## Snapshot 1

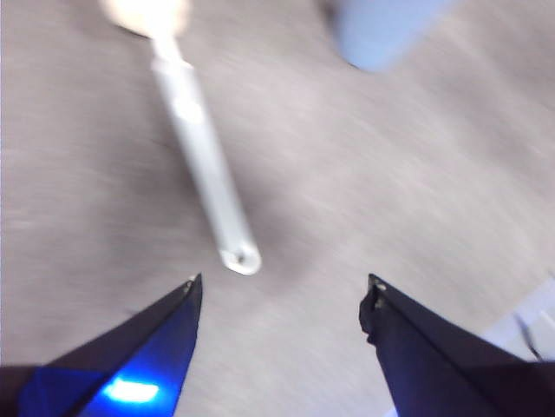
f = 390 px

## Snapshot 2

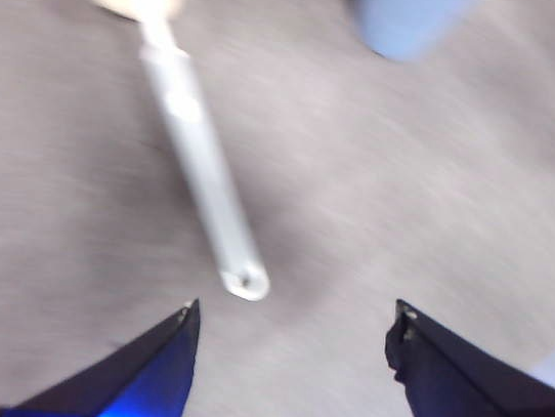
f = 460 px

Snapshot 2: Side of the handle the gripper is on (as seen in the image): right
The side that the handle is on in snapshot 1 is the left.
